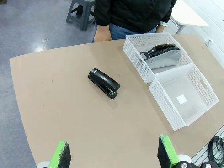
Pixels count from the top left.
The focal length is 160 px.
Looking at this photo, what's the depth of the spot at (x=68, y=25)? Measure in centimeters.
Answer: 208.1 centimeters
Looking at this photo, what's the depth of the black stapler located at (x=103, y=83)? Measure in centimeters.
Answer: 54.0 centimeters
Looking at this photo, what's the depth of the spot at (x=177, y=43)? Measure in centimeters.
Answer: 75.6 centimeters
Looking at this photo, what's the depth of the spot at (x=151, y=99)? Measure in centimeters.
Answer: 61.4 centimeters
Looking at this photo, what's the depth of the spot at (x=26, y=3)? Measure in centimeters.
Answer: 215.8 centimeters
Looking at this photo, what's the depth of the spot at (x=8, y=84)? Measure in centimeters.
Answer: 140.2 centimeters
